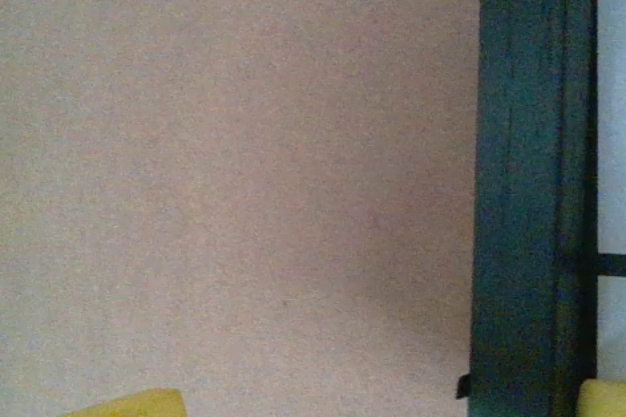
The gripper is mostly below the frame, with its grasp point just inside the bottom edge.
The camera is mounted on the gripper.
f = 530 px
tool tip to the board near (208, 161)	10.1 centimetres
